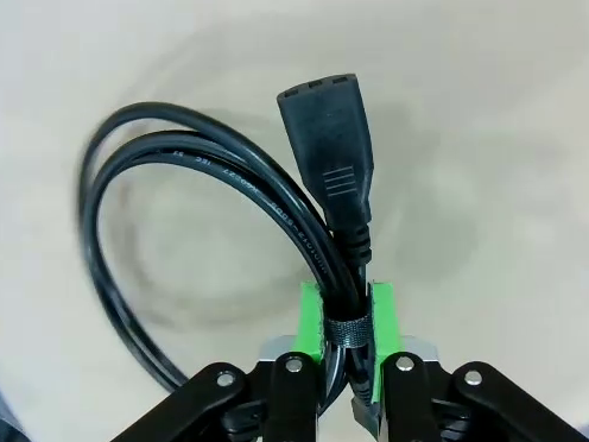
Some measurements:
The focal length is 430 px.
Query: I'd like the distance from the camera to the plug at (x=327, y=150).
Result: 117 millimeters
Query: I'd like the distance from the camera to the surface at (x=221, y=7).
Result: 173 millimeters
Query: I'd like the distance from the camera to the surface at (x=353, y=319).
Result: 139 millimeters
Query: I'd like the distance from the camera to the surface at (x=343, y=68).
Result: 185 millimeters
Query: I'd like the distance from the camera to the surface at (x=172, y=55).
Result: 182 millimeters
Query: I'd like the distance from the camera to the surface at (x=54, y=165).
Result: 203 millimeters
